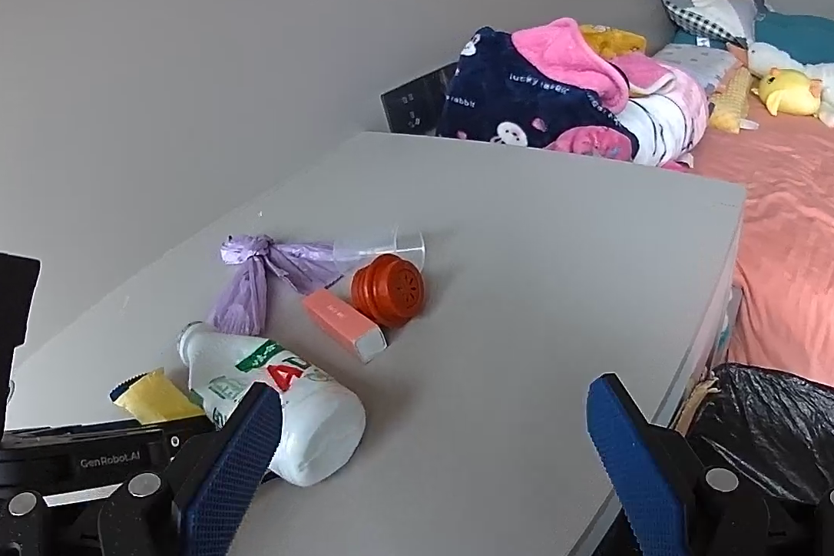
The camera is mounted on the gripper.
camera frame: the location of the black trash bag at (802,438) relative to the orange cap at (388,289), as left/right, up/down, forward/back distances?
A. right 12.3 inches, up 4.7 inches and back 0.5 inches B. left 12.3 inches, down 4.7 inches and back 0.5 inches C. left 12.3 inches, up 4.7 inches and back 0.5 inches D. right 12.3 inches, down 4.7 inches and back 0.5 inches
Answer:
D.
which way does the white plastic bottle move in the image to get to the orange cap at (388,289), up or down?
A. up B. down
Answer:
A.
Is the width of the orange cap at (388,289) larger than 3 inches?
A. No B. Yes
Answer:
A.
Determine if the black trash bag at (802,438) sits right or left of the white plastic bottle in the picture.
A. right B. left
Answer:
A.
